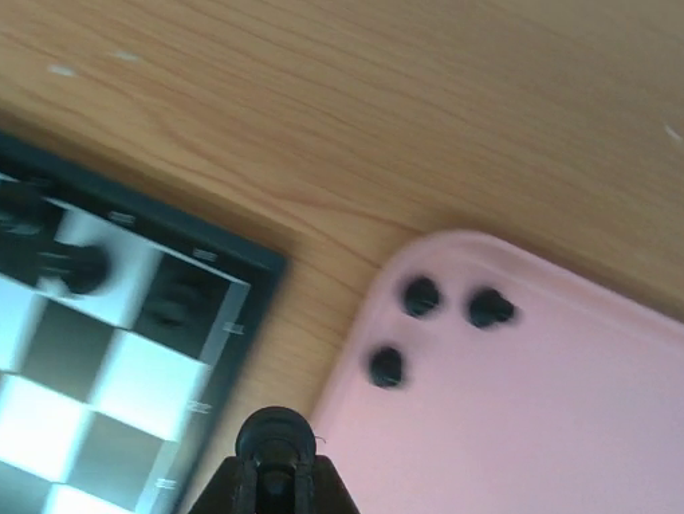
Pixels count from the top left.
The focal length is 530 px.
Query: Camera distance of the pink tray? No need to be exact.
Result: Around 21 centimetres.
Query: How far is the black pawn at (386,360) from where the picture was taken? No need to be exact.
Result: Around 19 centimetres.
